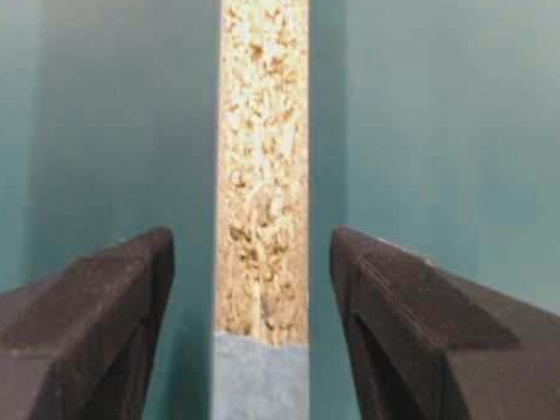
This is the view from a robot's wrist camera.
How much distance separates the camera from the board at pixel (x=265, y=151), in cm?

Its depth is about 4.9 centimeters.

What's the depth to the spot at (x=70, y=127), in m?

About 0.067 meters.

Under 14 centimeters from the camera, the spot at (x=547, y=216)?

Yes.

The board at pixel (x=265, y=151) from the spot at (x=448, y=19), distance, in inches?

Roughly 1.2 inches.

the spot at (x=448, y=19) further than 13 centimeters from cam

No.

